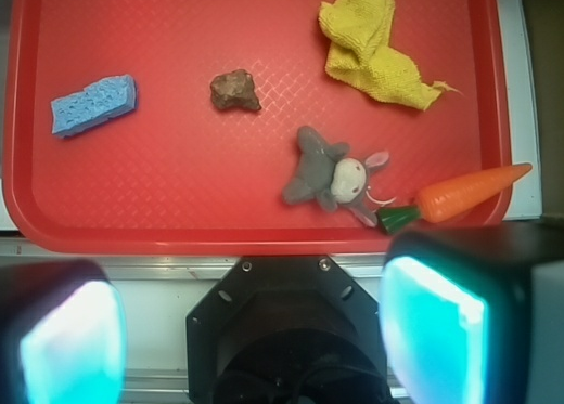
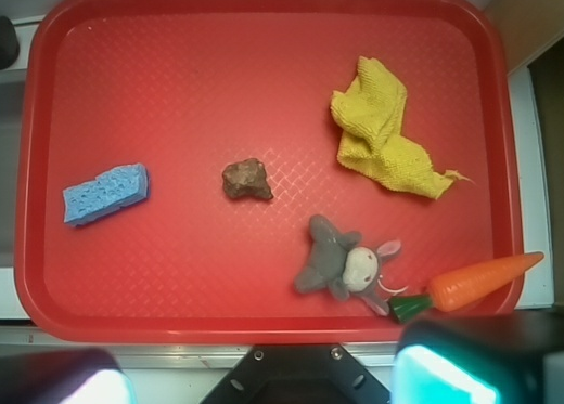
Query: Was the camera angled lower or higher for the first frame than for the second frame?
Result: Lower.
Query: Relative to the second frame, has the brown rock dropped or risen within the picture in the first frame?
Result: Risen.
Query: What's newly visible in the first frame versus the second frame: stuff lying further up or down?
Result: Down.
